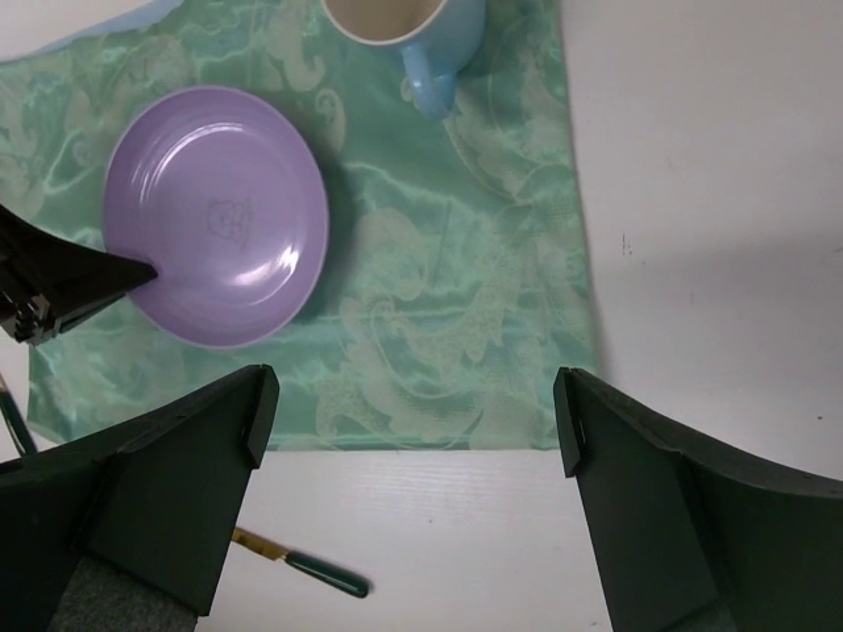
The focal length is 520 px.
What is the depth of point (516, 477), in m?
0.384
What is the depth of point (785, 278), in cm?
31.2
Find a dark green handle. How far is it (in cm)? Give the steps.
Pixel: (349, 582)
Endpoints: (288, 554), (368, 591)
Apparent size = √((368 − 288)² + (591 − 554)²) = 88 px
True size ≈ 8.0 cm
Distance = focal length × true size / apparent size = 520 × 8.0 / 88 = 47.3 cm
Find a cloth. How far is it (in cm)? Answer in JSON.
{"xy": [440, 323], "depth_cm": 38.2}
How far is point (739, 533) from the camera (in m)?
0.063
